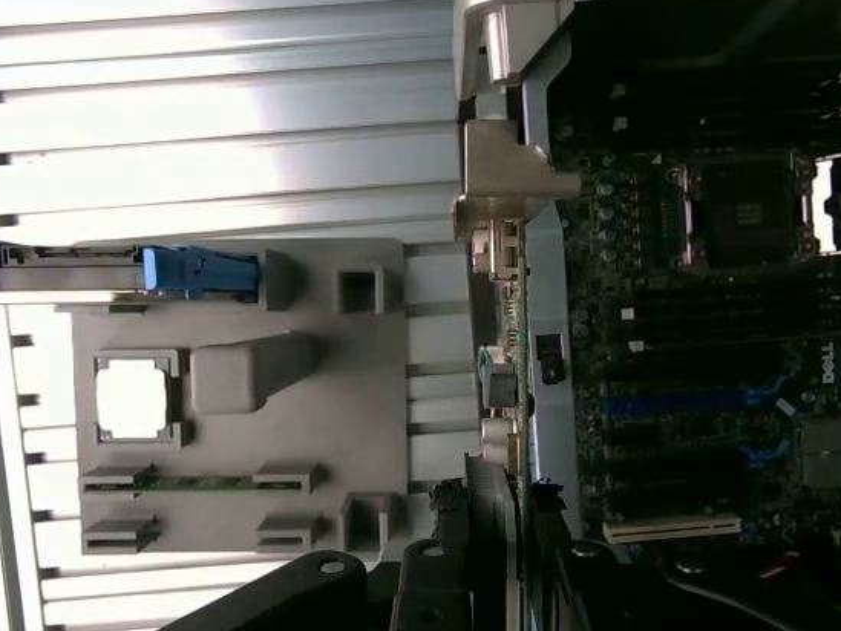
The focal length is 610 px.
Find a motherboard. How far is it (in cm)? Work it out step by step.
Pixel: (763, 374)
Edges: (752, 107), (778, 543)
Apparent size = √((778 - 752)² + (543 - 107)²) = 437 px
Real size ≈ 28.3 cm
Distance from the camera = focal length × real size / apparent size = 610 × 28.3 / 437 = 39.5 cm
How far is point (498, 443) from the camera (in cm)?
15.6
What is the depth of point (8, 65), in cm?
39.1
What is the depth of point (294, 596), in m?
0.090
